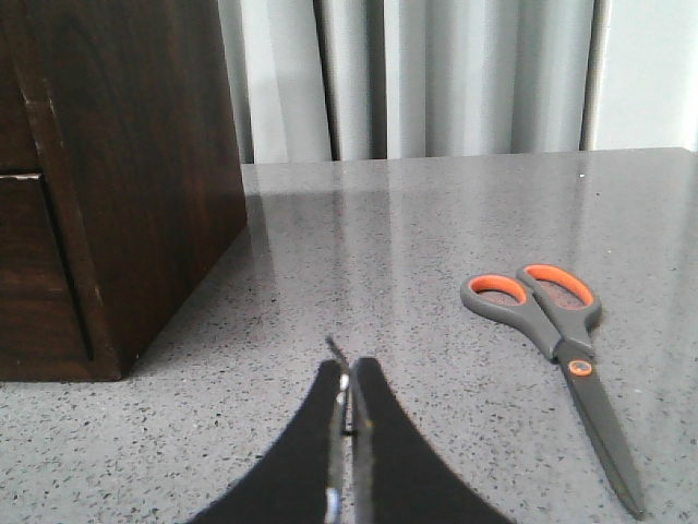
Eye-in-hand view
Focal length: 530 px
nearer item, pixel column 611, row 304 vs pixel column 228, row 280	pixel column 611, row 304
nearer item, pixel column 385, row 100 vs pixel column 492, row 397	pixel column 492, row 397
nearer item, pixel column 590, row 334 vs pixel column 199, row 75	pixel column 590, row 334
pixel column 323, row 277 observed depth	0.391 m
